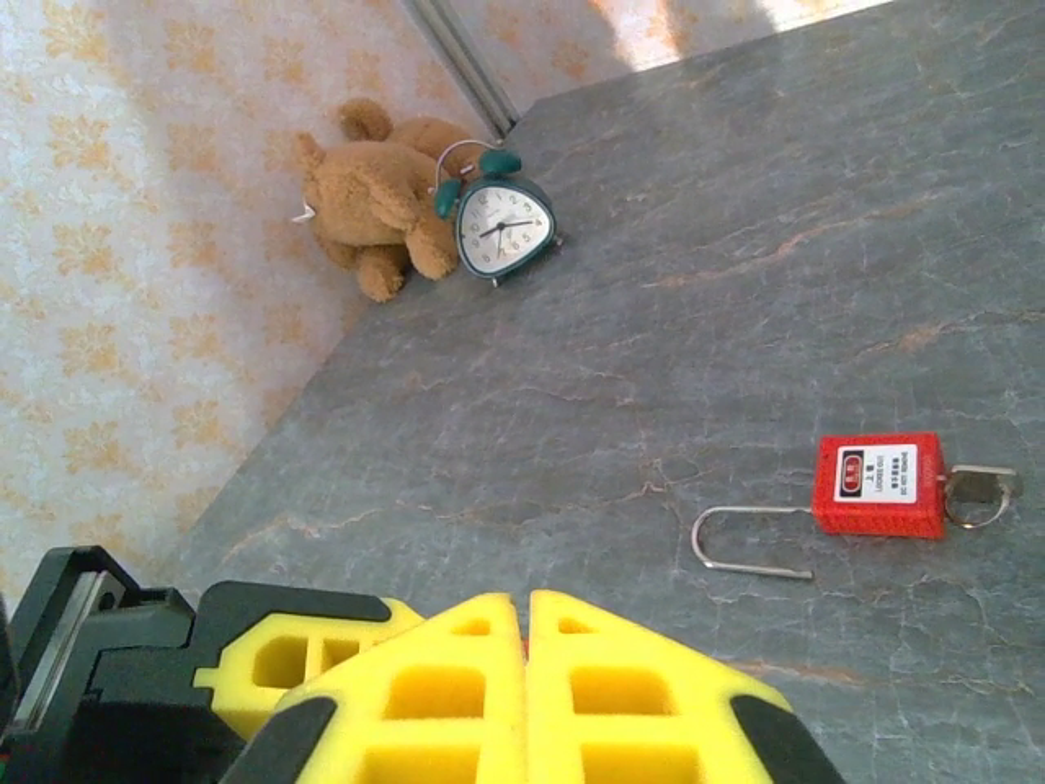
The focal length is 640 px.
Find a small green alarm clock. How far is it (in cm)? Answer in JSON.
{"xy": [506, 219], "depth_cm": 53.3}
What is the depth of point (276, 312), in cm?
70.8
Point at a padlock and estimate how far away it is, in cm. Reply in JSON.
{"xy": [879, 485], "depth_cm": 25.4}
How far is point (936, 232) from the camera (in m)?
0.342
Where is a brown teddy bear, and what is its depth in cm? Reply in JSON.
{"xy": [371, 216], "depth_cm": 61.0}
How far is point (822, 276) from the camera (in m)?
0.367
